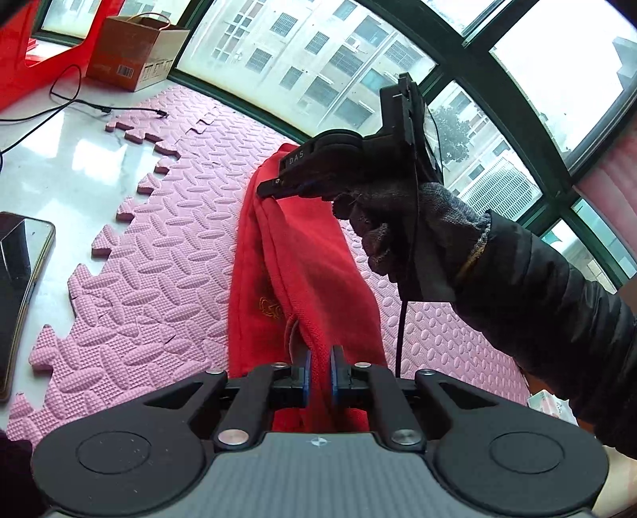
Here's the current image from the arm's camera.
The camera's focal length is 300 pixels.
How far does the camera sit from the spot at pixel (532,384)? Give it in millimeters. I'd say 598 mm.
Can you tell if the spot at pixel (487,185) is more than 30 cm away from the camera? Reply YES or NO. YES
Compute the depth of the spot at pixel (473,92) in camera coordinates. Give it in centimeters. The spot at pixel (473,92) sits about 58.2 cm away.
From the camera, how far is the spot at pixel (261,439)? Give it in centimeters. 6.0 cm or so.
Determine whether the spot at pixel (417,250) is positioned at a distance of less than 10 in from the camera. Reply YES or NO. YES
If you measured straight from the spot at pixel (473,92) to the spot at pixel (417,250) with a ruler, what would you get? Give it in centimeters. I get 67.8 cm.
